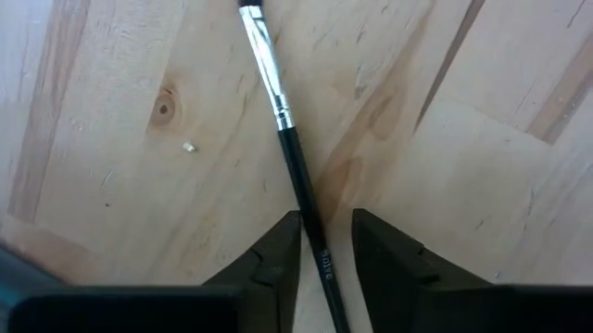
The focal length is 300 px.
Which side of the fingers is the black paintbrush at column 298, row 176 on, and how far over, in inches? left: 0.4
